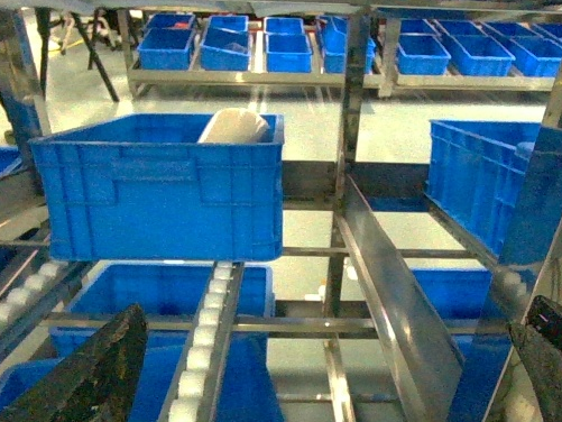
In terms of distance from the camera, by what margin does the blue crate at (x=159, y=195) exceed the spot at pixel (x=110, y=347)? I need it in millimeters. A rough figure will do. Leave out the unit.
512

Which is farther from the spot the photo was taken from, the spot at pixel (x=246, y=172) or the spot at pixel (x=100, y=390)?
spot at pixel (x=246, y=172)

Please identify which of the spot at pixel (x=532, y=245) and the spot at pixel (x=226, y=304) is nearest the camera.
spot at pixel (x=532, y=245)

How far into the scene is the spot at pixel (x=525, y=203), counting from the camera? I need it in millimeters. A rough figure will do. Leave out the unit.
223

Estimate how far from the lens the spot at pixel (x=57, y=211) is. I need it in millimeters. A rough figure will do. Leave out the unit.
611

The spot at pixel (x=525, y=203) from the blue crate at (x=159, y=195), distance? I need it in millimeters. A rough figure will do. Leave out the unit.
465

